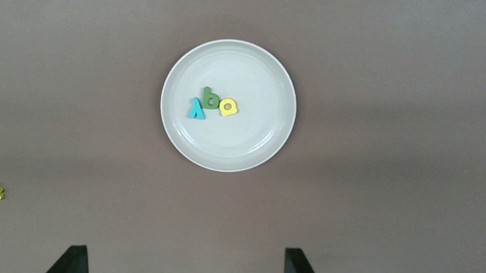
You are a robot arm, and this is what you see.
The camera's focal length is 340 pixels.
**how far is the beige plate @ <252, 140> in front of gripper along the direction its pointing
Report lengths in mm. Say it as you would aloud.**
three hundred sixty-one millimetres

**Are you pointing at the beige plate @ <252, 140> closely enough that the miss is under 30 millimetres? (Y/N)**
N

